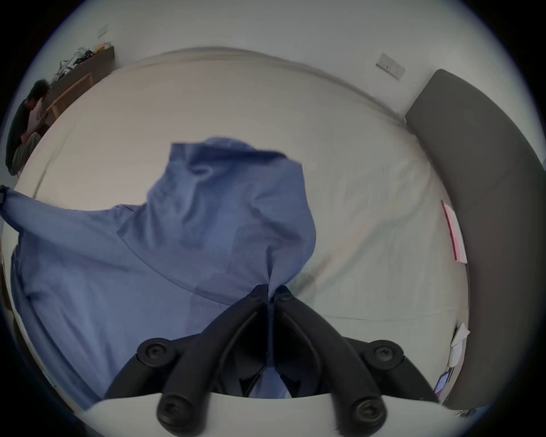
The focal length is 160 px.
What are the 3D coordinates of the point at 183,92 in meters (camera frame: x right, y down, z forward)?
(-0.218, -0.307, 0.271)

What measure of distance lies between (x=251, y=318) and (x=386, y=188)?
330 mm

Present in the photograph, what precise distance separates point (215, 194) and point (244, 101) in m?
0.26

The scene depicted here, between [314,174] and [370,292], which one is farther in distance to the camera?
[314,174]

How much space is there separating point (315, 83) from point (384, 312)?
73.8cm

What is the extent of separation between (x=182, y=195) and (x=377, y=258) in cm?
26.3

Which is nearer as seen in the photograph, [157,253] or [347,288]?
[157,253]

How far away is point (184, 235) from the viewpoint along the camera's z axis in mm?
145

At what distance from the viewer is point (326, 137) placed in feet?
0.95

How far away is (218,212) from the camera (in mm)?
163

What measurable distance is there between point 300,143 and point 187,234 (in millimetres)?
225

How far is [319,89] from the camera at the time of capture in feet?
1.46

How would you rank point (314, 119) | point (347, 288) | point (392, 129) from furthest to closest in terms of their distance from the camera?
point (392, 129)
point (314, 119)
point (347, 288)

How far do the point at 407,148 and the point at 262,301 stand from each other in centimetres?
72.1

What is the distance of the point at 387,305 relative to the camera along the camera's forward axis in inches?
6.63

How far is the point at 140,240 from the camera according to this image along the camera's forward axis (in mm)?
131

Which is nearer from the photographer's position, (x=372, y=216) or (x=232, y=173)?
(x=232, y=173)

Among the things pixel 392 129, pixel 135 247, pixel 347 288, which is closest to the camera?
pixel 135 247

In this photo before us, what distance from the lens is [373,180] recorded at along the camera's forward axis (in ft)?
0.88

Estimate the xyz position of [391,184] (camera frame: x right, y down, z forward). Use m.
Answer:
(0.257, -0.074, 0.284)

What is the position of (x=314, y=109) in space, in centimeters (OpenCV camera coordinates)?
(10.5, -27.5, 33.8)

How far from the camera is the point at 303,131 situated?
0.908 feet

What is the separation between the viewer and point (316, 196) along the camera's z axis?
0.21 metres
